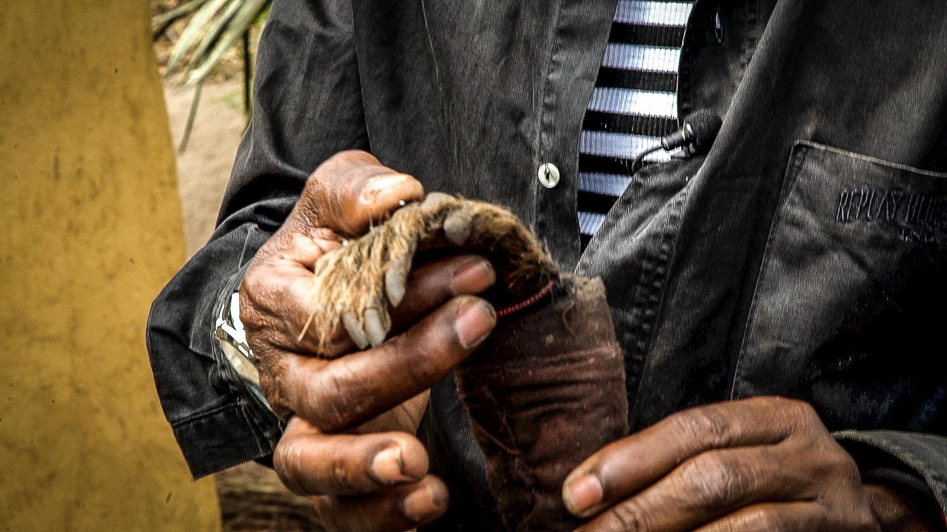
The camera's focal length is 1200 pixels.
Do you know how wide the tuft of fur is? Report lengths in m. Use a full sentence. Edge to edge, the tuft of fur spans 0.049 m.
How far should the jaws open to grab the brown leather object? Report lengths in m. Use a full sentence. A gripper closing on the brown leather object needs an opening of about 0.076 m.
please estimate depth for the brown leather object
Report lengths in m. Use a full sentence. The brown leather object lies at roughly 0.525 m from the camera.
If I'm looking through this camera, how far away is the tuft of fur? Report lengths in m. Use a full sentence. Judging by eye, the tuft of fur is 0.456 m from the camera.
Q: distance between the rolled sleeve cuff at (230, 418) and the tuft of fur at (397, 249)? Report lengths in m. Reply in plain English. Straight-line distance, the rolled sleeve cuff at (230, 418) to the tuft of fur at (397, 249): 0.223 m.
